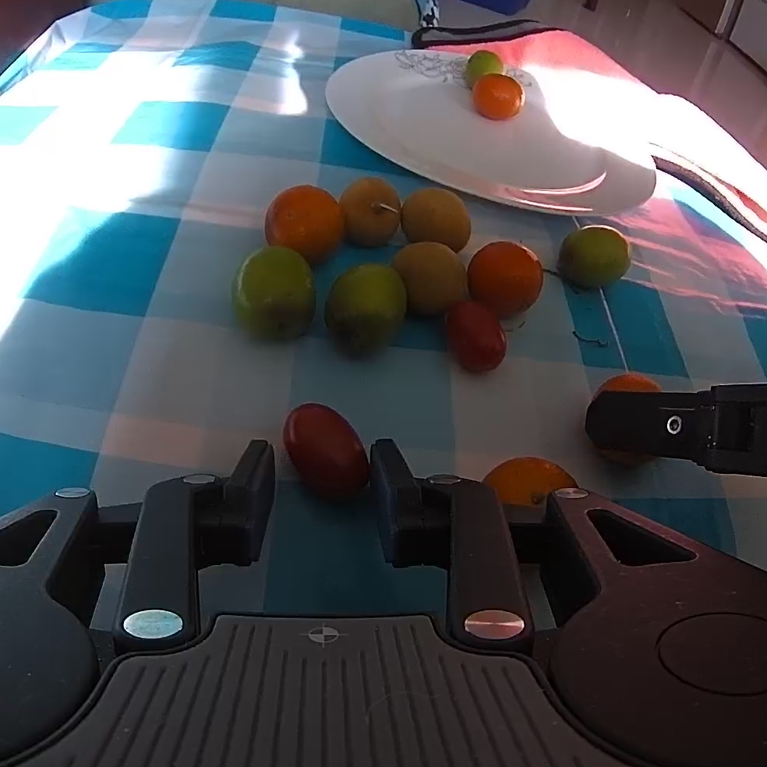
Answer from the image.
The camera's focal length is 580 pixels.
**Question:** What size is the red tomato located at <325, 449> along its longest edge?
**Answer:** 3.0 centimetres

